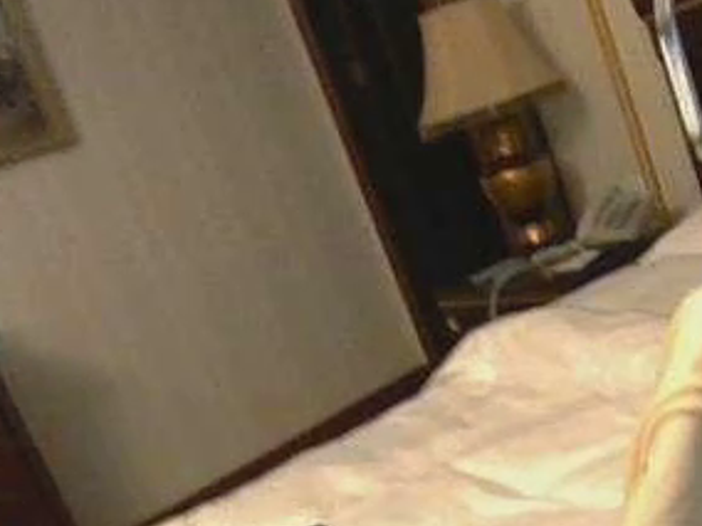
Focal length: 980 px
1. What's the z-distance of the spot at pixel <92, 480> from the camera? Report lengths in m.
3.534 m.
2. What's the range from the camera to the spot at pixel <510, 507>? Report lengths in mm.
Somewhere near 1199 mm.
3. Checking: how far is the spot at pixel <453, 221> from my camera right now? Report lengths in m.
Close to 3.993 m.
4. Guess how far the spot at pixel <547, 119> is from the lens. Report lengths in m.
2.976 m.
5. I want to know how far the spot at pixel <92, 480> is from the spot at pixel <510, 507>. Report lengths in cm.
Close to 261.7 cm.
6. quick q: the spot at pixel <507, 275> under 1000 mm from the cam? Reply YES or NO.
NO.
